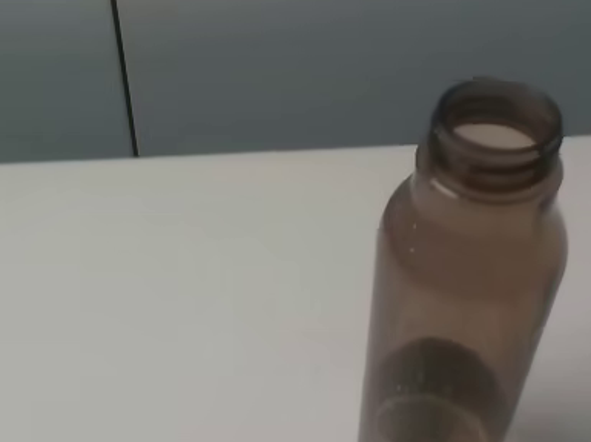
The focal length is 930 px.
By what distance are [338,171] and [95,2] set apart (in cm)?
22.6

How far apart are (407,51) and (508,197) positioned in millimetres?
448

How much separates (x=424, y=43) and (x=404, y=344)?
42.3 centimetres

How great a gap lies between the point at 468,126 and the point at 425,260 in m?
0.046

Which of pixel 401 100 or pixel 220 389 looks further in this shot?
pixel 401 100

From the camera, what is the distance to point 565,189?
1.902 feet

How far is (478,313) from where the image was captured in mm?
315

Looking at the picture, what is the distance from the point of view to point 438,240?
0.997 feet

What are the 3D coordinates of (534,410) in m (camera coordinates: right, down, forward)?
(0.118, 0.093, 0.457)

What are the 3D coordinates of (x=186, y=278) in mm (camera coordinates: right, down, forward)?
(-60, 32, 508)

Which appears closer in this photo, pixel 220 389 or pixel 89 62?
pixel 220 389

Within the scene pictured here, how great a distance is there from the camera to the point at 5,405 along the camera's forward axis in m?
0.441

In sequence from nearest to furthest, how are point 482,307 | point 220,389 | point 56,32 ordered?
point 482,307 < point 220,389 < point 56,32

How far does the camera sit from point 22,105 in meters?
0.719

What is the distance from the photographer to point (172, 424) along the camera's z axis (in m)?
0.439

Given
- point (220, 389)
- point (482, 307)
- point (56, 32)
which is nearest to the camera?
point (482, 307)

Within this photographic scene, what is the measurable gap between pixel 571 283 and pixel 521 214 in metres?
0.244

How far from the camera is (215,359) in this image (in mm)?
469

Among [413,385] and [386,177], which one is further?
[386,177]

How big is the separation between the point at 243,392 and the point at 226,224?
4.69 inches

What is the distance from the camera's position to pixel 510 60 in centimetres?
73.2

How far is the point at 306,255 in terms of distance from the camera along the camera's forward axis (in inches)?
20.71

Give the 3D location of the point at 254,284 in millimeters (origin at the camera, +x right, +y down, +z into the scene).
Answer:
(-23, 35, 508)
